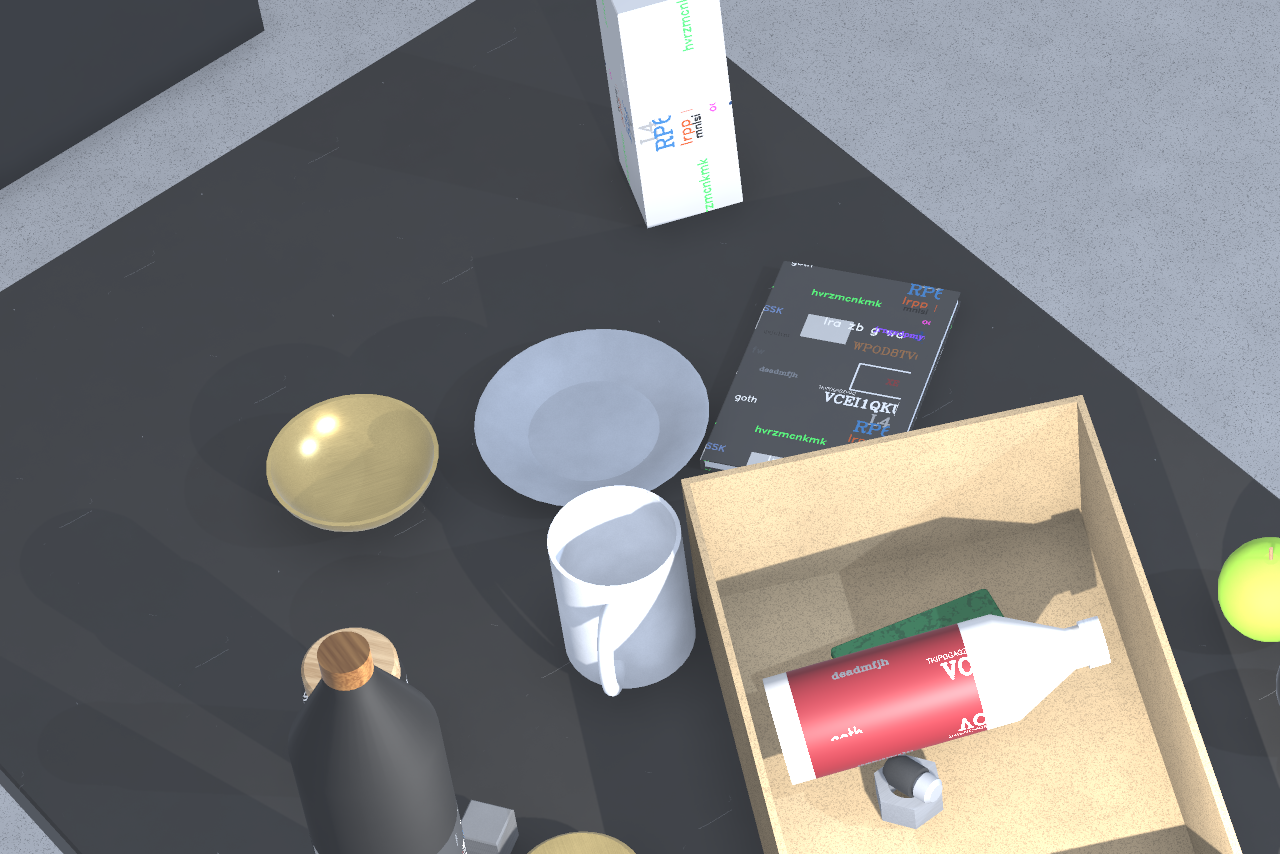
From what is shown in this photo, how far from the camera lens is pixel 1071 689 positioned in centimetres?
284.8

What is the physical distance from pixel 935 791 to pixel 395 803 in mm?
377

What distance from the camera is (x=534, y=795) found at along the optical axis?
2.838 meters

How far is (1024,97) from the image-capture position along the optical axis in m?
4.530

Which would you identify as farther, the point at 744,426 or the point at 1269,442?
the point at 1269,442

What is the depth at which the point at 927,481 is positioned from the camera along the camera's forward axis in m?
2.879

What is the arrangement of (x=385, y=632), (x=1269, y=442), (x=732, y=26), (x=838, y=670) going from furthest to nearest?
1. (x=732, y=26)
2. (x=1269, y=442)
3. (x=385, y=632)
4. (x=838, y=670)

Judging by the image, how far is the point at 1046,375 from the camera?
3027mm

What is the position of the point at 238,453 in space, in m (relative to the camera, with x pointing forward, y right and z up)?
(3.052, -0.272, -0.018)

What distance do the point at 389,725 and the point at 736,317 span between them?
24.67 inches

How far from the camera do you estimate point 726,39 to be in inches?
182.20

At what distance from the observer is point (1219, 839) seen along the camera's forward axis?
265.1 cm

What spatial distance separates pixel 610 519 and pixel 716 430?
0.500 ft

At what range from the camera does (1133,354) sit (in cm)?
429.1

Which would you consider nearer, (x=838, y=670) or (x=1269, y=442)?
(x=838, y=670)

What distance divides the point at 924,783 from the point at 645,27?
0.571 m

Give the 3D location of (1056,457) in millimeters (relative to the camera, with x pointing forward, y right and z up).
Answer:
(2886, 266, -20)
